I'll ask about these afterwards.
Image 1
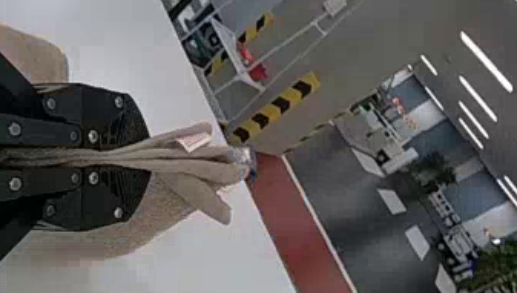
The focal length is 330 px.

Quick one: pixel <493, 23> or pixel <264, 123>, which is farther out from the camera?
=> pixel <493, 23>
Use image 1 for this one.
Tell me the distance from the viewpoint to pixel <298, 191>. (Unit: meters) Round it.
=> 3.1 meters
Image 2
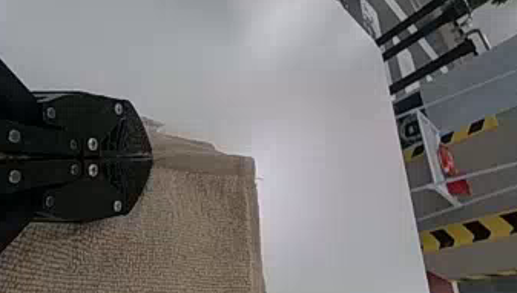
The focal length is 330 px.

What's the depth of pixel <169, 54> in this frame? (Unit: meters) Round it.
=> 0.3 meters
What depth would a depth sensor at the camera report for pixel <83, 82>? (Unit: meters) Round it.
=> 0.2 meters
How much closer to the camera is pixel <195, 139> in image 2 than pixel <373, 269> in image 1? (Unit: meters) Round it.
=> 3.3 meters
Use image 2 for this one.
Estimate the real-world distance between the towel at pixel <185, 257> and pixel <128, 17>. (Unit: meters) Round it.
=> 0.2 meters
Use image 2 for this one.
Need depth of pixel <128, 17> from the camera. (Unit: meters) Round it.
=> 0.3 meters
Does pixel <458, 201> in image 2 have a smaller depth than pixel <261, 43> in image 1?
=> yes
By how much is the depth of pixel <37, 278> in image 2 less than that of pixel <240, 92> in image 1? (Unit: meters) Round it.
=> 2.3 meters
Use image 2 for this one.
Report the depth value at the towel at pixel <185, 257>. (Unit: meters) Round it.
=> 0.2 meters
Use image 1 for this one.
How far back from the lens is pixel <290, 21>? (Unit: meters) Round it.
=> 2.4 meters
